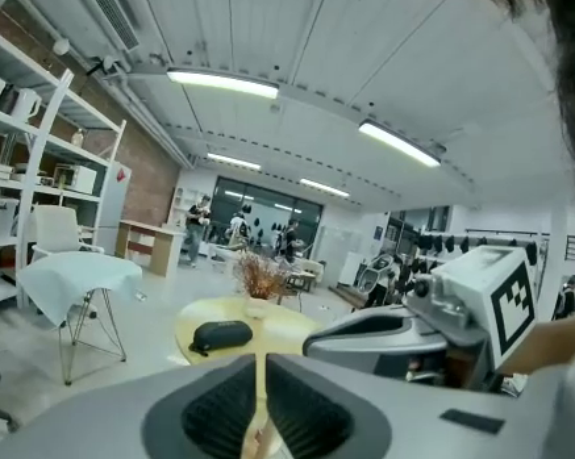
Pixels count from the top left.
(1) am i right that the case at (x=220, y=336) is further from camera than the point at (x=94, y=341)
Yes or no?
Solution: No.
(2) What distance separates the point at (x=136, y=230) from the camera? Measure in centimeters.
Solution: Roughly 277.1 centimeters from the viewpoint.
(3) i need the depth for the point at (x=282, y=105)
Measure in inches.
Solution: Estimated at 104.0 inches.
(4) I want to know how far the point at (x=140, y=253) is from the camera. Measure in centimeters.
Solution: Looks like 285.0 centimeters.
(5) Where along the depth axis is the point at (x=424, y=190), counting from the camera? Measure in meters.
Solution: About 3.814 meters from the camera.
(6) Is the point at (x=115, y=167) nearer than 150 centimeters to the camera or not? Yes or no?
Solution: No.
